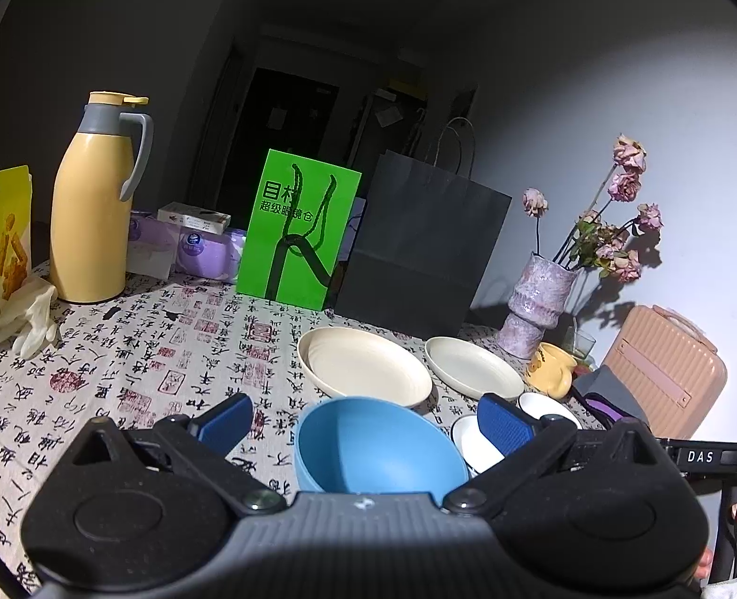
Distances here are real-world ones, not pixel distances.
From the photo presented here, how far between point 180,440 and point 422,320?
25.69 inches

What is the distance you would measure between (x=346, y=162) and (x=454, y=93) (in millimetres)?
1265

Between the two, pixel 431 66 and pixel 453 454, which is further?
pixel 431 66

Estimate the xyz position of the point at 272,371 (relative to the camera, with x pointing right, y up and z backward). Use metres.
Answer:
(-0.129, -0.096, -0.454)

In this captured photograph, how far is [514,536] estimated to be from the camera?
0.148 ft

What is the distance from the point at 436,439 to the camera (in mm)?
317

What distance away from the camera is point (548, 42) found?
132.9 centimetres

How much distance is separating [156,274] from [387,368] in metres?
0.447

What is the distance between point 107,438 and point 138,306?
497 mm

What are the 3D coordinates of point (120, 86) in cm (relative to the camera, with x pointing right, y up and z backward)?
(-197.5, 172.4, -189.6)

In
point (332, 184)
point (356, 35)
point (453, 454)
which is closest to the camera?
point (453, 454)

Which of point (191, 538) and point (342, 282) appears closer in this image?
point (191, 538)

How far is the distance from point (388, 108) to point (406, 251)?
9.336ft

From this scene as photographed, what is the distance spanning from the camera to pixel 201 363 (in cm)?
41.0

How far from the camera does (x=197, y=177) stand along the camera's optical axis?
3.431 m

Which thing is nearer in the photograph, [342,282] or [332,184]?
[332,184]

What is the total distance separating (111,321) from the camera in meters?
0.405

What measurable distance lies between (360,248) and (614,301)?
2.700 feet

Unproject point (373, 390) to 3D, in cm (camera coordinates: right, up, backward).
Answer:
(0.8, -12.8, -49.0)

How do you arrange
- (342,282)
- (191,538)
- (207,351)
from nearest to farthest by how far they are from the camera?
(191,538) < (207,351) < (342,282)

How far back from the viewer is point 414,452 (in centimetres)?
32.6

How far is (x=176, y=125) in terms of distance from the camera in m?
2.281

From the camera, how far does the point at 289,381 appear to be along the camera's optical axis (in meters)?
0.445
